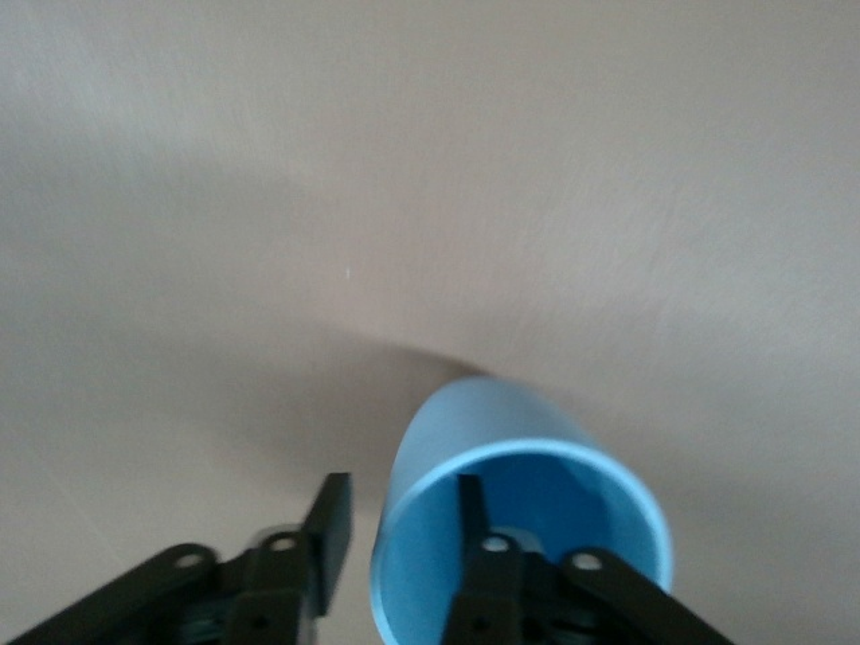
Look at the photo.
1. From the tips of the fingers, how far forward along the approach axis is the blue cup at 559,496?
0.017 m
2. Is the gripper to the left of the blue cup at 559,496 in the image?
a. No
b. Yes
b
